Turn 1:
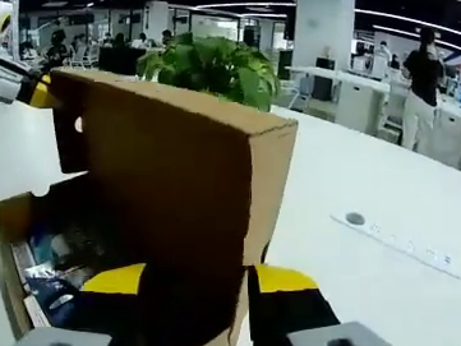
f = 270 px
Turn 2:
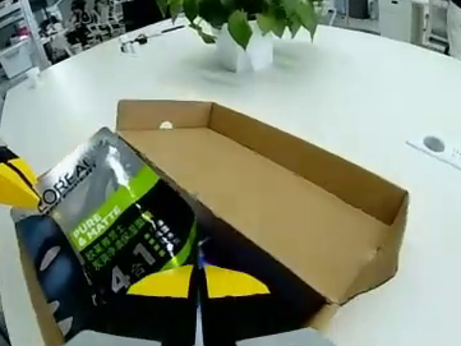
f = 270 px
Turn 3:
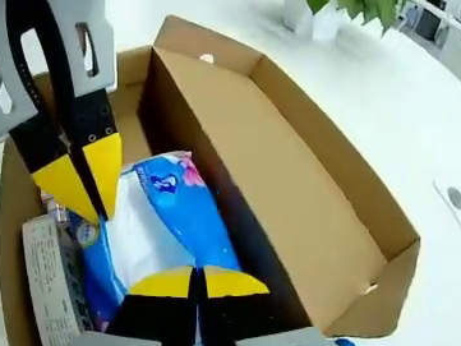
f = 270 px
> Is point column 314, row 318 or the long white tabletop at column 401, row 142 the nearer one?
point column 314, row 318
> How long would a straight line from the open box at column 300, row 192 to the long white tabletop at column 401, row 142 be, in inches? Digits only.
10.4
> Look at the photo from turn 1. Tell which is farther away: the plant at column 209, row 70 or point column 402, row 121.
point column 402, row 121
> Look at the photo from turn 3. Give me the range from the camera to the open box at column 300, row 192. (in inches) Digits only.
8.1
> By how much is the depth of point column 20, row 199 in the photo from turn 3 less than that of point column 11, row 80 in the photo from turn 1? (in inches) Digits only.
1.8
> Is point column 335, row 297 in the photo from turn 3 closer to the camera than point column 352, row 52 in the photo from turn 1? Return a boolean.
True
